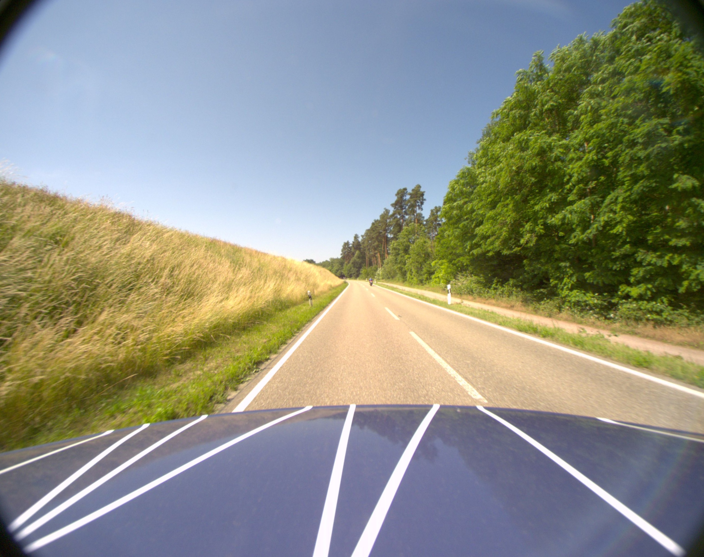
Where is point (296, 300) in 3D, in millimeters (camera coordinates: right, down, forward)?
(-3439, 1161, 14897)

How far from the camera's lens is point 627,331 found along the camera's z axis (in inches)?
357

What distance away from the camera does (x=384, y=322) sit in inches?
369

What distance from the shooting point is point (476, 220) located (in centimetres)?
1705

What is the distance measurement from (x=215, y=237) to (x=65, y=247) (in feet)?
47.3

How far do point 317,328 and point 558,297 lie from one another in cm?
1284

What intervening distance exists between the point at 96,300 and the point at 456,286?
2605cm

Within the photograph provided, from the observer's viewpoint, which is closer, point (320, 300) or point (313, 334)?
point (313, 334)

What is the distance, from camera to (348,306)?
1496 centimetres

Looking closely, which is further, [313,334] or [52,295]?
[313,334]

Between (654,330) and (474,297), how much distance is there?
39.7 ft

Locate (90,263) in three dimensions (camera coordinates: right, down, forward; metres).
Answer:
(-6.37, -0.42, 5.99)

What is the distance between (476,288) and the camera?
70.2ft

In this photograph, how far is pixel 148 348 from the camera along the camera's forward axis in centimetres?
496

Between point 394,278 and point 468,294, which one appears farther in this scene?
point 394,278

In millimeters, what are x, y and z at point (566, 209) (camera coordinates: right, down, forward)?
(8530, -2876, 9913)

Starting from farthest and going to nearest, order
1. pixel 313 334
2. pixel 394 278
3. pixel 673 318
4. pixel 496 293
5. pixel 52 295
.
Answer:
pixel 394 278
pixel 496 293
pixel 673 318
pixel 313 334
pixel 52 295

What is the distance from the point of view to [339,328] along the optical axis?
847 cm

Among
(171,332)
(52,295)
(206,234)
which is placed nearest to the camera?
(52,295)

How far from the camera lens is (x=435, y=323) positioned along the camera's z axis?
8.89m

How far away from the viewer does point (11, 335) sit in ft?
11.5

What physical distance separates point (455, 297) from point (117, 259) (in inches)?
946

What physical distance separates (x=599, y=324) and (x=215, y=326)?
47.4 ft
